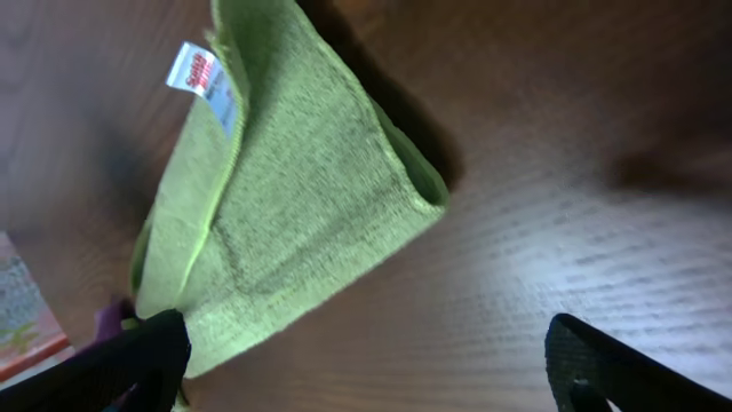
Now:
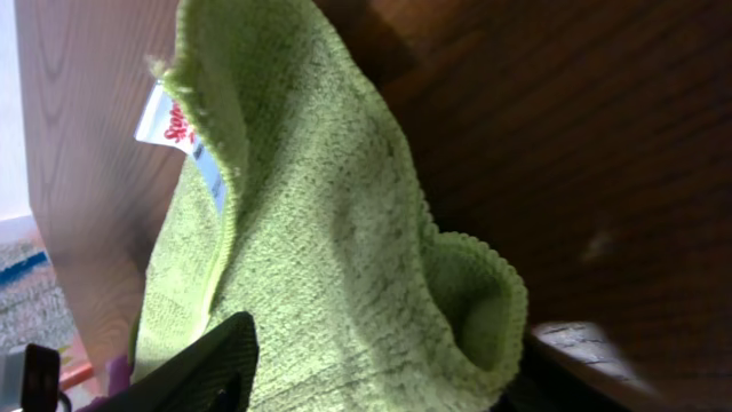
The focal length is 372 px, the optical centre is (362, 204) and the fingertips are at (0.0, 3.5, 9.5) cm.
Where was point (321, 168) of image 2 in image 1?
[298, 103]
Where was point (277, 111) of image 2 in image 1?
[263, 66]
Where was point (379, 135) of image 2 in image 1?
[338, 78]
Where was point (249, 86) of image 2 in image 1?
[244, 48]
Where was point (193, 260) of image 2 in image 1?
[203, 176]
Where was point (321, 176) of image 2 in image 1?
[298, 109]
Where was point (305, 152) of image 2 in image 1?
[286, 93]
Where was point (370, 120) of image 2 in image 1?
[331, 69]
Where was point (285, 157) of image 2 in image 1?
[270, 98]
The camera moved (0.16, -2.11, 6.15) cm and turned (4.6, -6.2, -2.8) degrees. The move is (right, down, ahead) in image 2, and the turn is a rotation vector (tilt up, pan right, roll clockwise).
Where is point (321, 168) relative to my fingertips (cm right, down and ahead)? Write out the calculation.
Same point in image 1: (298, 103)
Lens distortion: small
Corrected for the turn = (298, 103) rotated by (-4.6, 6.2, 2.8) degrees = (344, 134)
Shift in y = 134 - 168 = -34 px
Pixels from centre = 134 - 204 = -70 px
Depth = (focal length * move down - pixels from centre * move ahead) / shift = (372 * (-2.11) - (-70) * 6.15) / (-34) = (-784.92 - (-430.5)) / (-34) = -354.42 / (-34) = 10.4 cm
Right of the camera = (x - centre x) * depth / focal length = (321 - 362) * 10.4 / 372 = -1.1 cm
Down from the camera = (y - centre y) * depth / focal length = (168 - 204) * 10.4 / 372 = -1.0 cm
Offset = (right, down, depth) - fingertips = (-1.1, -1.0, 10.4) - (0.0, 3.5, 9.5) = (-1.1, -4.5, 0.9) cm
Between the fingers? no
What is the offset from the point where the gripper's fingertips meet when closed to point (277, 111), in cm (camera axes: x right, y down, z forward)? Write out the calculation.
Same point in image 1: (263, 66)
Lens distortion: small
Corrected for the turn = (263, 66) rotated by (-4.6, 6.2, 2.8) degrees = (313, 98)
Shift in x = 313 - 277 = 36 px
Pixels from centre = 313 - 362 = -49 px
Depth = (focal length * move right - pixels from centre * move ahead) / shift = (372 * 0.16 - (-49) * 6.15) / 36 = (59.52 - (-301.35)) / 36 = 360.87 / 36 = 10.0 cm
Right of the camera = (x - centre x) * depth / focal length = (277 - 362) * 10.0 / 372 = -2.3 cm
Down from the camera = (y - centre y) * depth / focal length = (111 - 204) * 10.0 / 372 = -2.5 cm
Offset = (right, down, depth) - fingertips = (-2.3, -2.5, 10.0) - (0.0, 3.5, 9.5) = (-2.3, -6.0, 0.5) cm
Between the fingers? no
